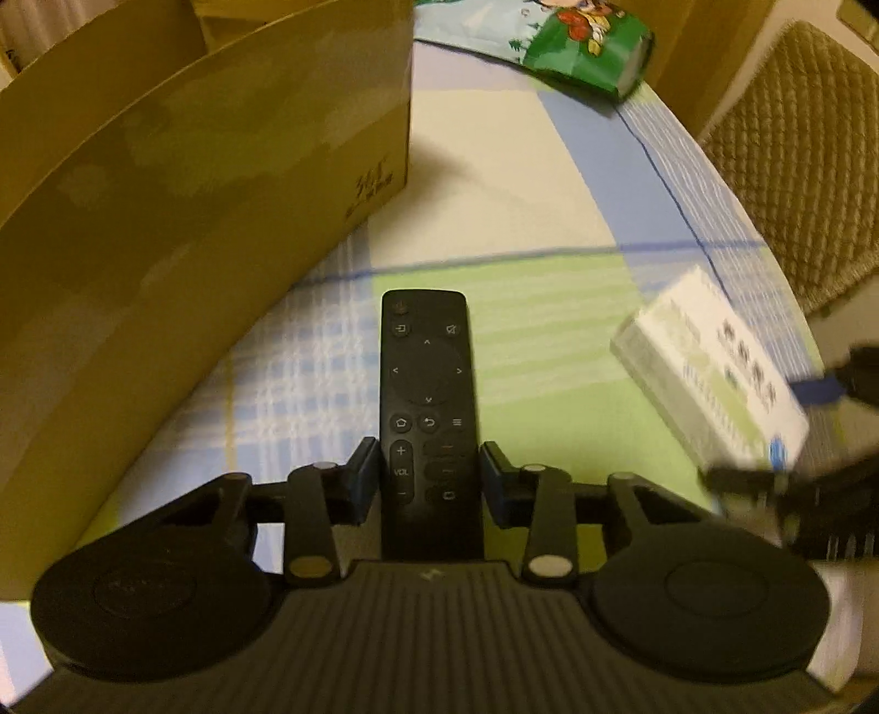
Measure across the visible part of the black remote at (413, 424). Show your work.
Actual size ~ 3.7 cm
Endpoints: (379, 425), (476, 424)
Size in the image = sqrt((476 - 379)**2 + (425 - 424)**2) = 97 px
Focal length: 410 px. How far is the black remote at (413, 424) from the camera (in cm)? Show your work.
Depth = focal length * actual size / size in the image = 410 * 3.7 / 97 = 15.6 cm
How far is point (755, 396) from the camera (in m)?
0.16
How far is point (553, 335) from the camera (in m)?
0.20
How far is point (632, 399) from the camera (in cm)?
18.4
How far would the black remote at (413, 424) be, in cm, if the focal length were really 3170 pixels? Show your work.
Depth = focal length * actual size / size in the image = 3170 * 3.7 / 97 = 120.9 cm
